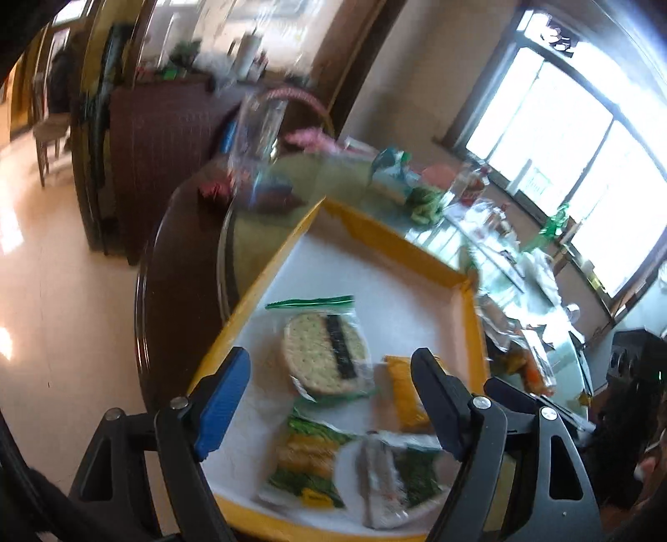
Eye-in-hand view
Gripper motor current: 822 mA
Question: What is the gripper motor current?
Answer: The gripper motor current is 822 mA.

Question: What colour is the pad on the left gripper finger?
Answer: Blue

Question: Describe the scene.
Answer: A gripper with black fingers is held over a shallow tray containing several packaged snacks. The tray sits on a cluttered round table next to a bright window. A shiny tiled floor and more furniture are visible to the left.

Question: Which one's nearer, the yellow-rimmed tray at <400, 242> or the spot at pixel <412, 439>?
Answer: the spot at pixel <412, 439>

Question: Would you say the point at <407, 396> or the spot at pixel <315, 80> is farther from the camera?
Answer: the spot at pixel <315, 80>

